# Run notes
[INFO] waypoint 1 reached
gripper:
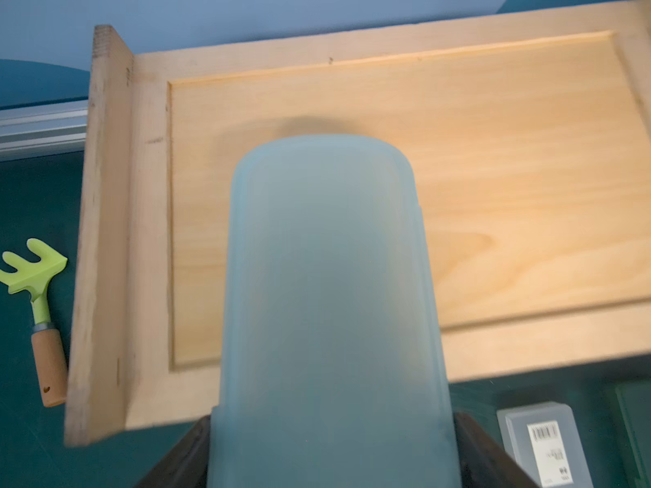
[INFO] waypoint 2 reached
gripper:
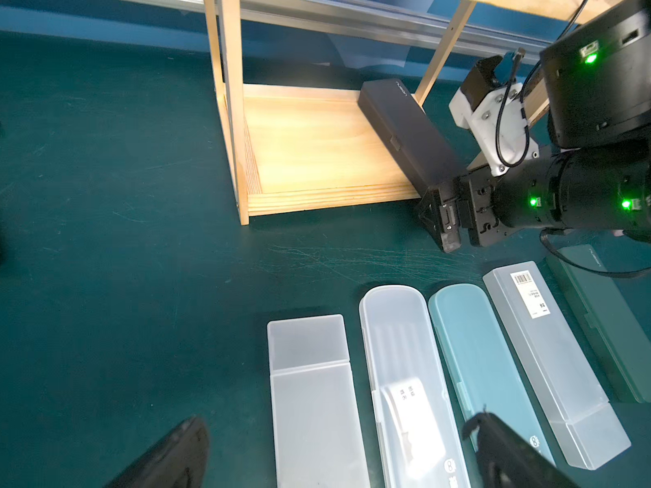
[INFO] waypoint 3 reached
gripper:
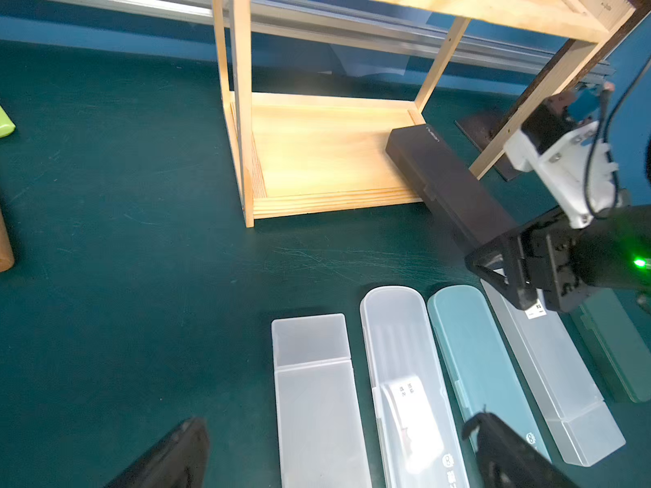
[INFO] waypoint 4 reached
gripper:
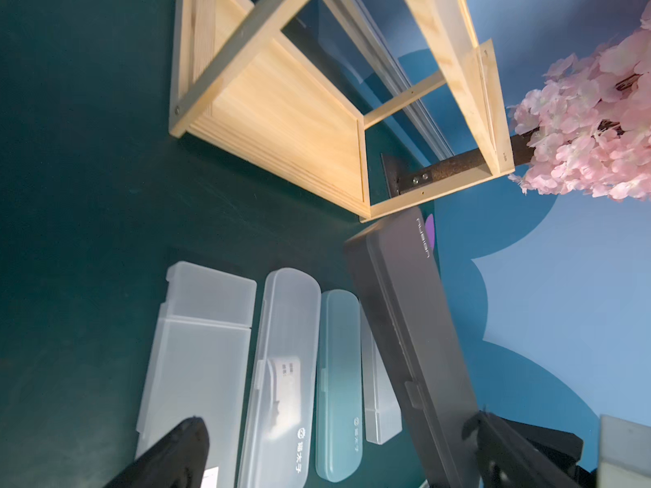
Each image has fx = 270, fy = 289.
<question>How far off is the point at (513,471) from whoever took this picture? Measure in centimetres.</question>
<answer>~6.7cm.</answer>
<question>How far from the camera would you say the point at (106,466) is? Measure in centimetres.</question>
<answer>~17.7cm.</answer>
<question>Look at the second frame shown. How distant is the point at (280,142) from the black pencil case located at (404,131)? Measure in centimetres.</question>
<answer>~15.8cm.</answer>
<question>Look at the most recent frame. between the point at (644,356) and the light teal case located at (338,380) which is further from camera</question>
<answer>The point at (644,356).</answer>
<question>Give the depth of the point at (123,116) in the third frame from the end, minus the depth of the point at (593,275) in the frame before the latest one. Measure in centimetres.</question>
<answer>14.3cm.</answer>
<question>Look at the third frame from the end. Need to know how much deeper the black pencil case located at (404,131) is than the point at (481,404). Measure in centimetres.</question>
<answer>~9.8cm.</answer>
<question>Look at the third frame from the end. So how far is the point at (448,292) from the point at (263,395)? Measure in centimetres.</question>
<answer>~21.8cm.</answer>
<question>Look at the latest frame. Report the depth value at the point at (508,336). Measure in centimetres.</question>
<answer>~64.7cm.</answer>
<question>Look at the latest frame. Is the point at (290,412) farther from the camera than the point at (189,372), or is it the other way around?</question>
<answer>The point at (290,412).</answer>
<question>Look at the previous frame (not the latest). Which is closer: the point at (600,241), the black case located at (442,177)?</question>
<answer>The point at (600,241).</answer>
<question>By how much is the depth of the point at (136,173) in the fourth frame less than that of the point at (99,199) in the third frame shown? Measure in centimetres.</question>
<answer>6.5cm.</answer>
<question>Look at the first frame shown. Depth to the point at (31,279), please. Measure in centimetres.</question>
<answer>~34.3cm.</answer>
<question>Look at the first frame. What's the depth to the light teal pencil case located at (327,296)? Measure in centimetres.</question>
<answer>~9.0cm.</answer>
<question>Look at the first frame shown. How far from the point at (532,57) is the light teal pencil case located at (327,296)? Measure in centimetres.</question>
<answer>~18.3cm.</answer>
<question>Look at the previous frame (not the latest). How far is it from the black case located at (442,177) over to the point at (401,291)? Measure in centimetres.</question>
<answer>~13.8cm.</answer>
